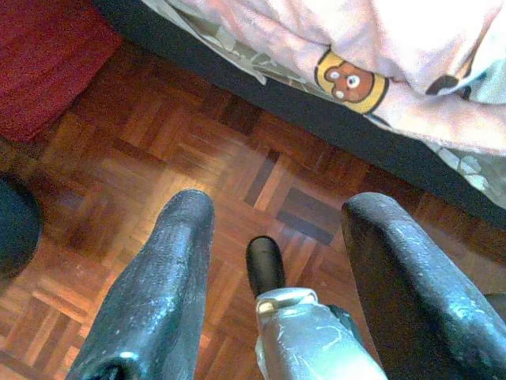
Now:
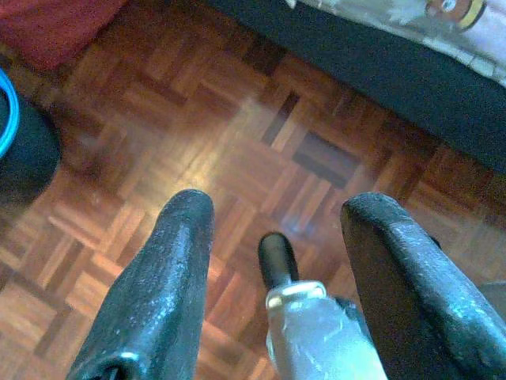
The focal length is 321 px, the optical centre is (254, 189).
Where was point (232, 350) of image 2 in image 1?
out of view
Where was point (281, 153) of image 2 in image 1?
[265, 212]
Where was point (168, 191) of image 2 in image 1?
hidden
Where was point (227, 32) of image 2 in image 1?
[202, 93]
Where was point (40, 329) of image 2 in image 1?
out of view
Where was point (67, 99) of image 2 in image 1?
[46, 170]
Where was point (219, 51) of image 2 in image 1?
[196, 112]
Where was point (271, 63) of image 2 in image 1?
[249, 122]
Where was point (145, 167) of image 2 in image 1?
[128, 235]
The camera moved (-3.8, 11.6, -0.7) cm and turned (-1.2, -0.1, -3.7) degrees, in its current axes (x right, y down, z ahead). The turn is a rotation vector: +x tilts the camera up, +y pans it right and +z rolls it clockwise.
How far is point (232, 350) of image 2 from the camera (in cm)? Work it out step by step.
In image 1: out of view, so can't triangulate
Estimated depth ~ 67.7 cm
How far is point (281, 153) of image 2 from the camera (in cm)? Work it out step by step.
In image 1: (265, 212)
Lens distortion: small
Without the rotation = (265, 212) rotated by (1.2, 0.1, 3.7) degrees = (264, 206)
Parallax in y = 206 - 153 = 53 px
Pixels from centre = 206 - 189 = 17 px
Depth = (focal length * move down - pixels from centre * move ahead) / parallax = (321 * 11.6 - 17 * (-0.7)) / 53 = (3723.6 - (-11.9)) / 53 = 3735.5 / 53 = 70.5 cm
